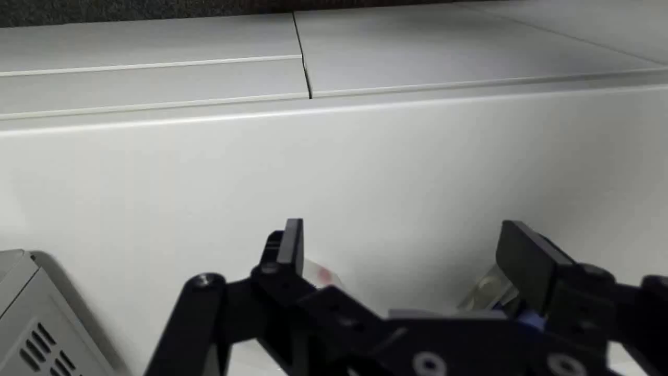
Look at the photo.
Query: Relative to the camera, is the point at (188, 317) nearer than the point at (153, 325)? Answer yes or no.
Result: Yes
Query: For the point at (199, 157) and the point at (263, 314), which is farther from the camera? Reply in plain English.
Result: The more distant is the point at (199, 157).
Query: What's the spatial distance between the point at (188, 317) and the point at (572, 208)? Report lengths in centimetres. Reply in plain English.
Result: Roughly 50.4 centimeters in a straight line.
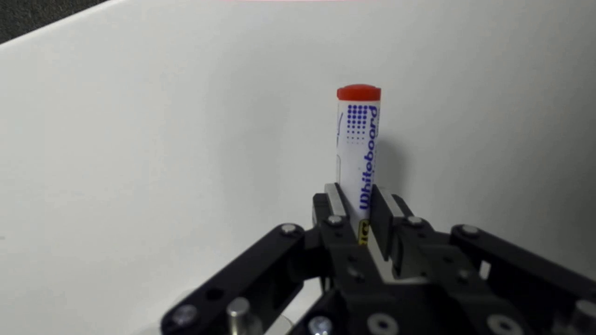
Query: For the point at (554, 252) and the point at (360, 168), which is farther from the camera? Reply in plain English.
Result: The more distant is the point at (554, 252).
Query: What's the spatial distance between the point at (554, 252) and the point at (360, 168)? Report lengths in centimetres. Reply in plain English.
Result: Roughly 16.8 centimeters in a straight line.
